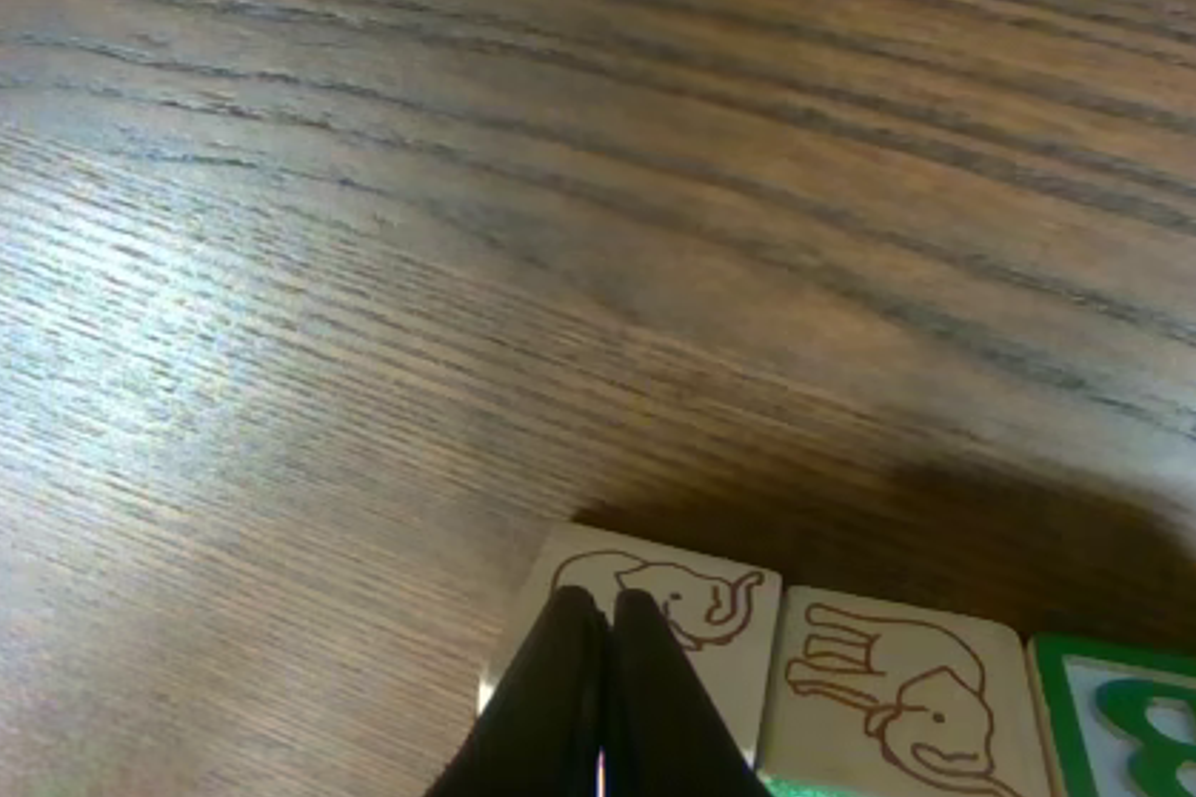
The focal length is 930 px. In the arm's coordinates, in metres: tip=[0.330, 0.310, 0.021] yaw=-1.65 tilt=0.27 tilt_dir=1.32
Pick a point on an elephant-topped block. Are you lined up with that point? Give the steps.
Elephant-topped block: pixel (900, 718)
Where the gripper would land: (656, 484)
Gap right in the image ≈ 0.032 m
Gap up in the image ≈ -0.013 m
Image right, in the arm's axes = (cos(yaw), sin(yaw)) = (cos(-1.65), sin(-1.65)) = (-0.079, -0.997)
Image up, in the arm's axes = (-sin(yaw), cos(yaw)) = (0.997, -0.079)
Move = gap right × image right + gap up × image up = 0.032 × (-0.079, -0.997) + (-0.013) × (0.997, -0.079) = (-0.015, -0.031) m
New position = tip + move = (0.330, 0.310) + (-0.015, -0.031) = (0.315, 0.279) m
Distance to move = √((-0.015)² + (-0.031)²) = 0.034 m
Lined up (within 0.02 m)? 0.034 ≥ 0.02, so no
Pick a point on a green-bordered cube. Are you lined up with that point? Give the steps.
Green-bordered cube: pixel (1186, 738)
Where the gripper would land: (656, 484)
Gap right in the image ≈ 0.061 m
Gap up in the image ≈ -0.012 m
Image right, in the arm's axes = (cos(yaw), sin(yaw)) = (cos(-1.65), sin(-1.65)) = (-0.079, -0.997)
Image up, in the arm's axes = (-sin(yaw), cos(yaw)) = (0.997, -0.079)
Move = gap right × image right + gap up × image up = 0.061 × (-0.079, -0.997) + (-0.012) × (0.997, -0.079) = (-0.017, -0.060) m
New position = tip + move = (0.330, 0.310) + (-0.017, -0.060) = (0.313, 0.250) m
Distance to move = √((-0.017)² + (-0.060)²) = 0.062 m
Lined up (within 0.02 m)? 0.062 ≥ 0.02, so no
